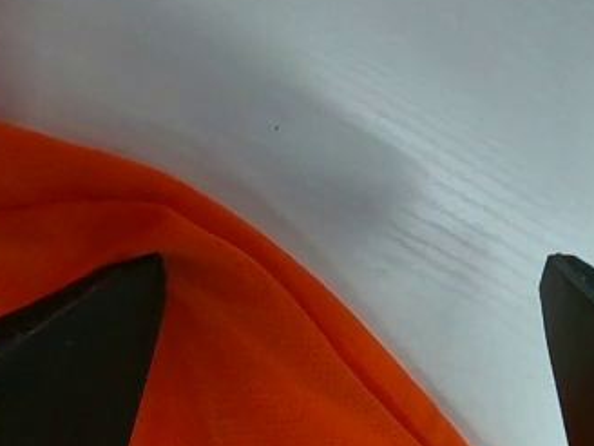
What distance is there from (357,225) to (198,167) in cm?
4.0

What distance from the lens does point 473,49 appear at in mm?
162

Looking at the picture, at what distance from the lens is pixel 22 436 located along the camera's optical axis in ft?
0.323

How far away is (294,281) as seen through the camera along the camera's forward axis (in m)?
0.160

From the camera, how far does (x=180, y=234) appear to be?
0.148m

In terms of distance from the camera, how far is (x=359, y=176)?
6.41 inches

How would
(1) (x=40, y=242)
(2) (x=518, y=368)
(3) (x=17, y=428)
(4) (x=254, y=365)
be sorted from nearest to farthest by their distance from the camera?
1. (3) (x=17, y=428)
2. (1) (x=40, y=242)
3. (4) (x=254, y=365)
4. (2) (x=518, y=368)

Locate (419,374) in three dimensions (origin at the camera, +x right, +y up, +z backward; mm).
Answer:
(32, -39, -184)

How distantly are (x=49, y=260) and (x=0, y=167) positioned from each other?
21 mm

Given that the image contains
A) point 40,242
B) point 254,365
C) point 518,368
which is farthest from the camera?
point 518,368

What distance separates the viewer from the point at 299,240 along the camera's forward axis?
0.535 feet

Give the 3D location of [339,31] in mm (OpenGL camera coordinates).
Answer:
(9, 41, -151)

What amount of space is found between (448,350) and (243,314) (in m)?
0.059

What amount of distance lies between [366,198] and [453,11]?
47 mm

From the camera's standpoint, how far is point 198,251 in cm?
15.1

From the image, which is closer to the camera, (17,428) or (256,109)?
(17,428)

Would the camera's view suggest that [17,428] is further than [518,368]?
No

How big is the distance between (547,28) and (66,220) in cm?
11.8

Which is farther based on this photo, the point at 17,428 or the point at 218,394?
the point at 218,394

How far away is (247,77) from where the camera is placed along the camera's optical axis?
0.149 meters

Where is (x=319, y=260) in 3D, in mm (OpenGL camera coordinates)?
(6, -8, -166)

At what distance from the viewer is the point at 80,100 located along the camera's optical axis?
141mm

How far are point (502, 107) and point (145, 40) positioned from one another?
8.5cm
